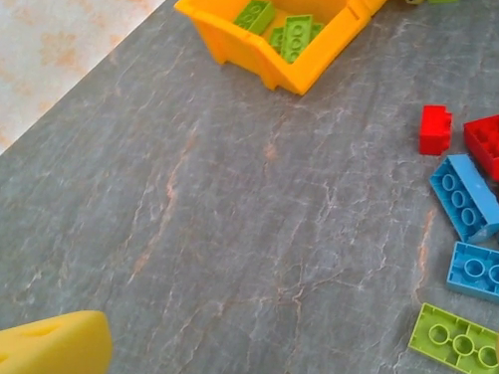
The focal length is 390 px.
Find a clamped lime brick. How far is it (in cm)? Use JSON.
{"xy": [297, 39], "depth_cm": 43.7}
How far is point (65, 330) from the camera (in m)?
0.078
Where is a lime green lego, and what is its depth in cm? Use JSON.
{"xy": [445, 337], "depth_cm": 26.1}
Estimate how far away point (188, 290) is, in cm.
35.0
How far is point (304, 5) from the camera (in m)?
0.465
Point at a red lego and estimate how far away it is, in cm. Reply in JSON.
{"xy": [436, 123], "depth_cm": 32.8}
